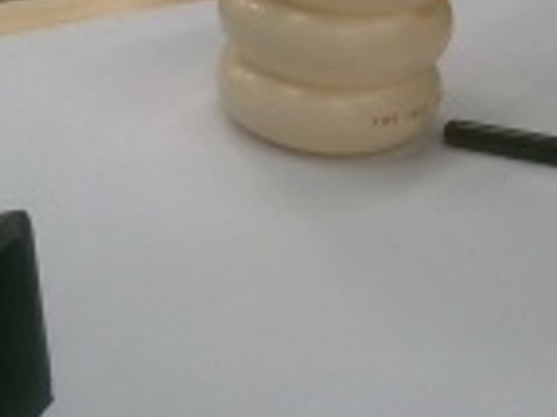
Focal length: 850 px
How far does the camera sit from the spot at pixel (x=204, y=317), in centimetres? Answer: ~27.2 centimetres
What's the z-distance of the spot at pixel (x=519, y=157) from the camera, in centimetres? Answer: ~37.3 centimetres
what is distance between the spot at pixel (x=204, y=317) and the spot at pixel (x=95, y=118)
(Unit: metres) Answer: ~0.142 metres
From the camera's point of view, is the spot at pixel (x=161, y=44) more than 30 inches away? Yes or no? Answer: No
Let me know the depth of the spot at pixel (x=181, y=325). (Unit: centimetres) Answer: ~26.9 centimetres
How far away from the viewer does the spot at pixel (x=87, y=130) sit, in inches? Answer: ~14.6 inches
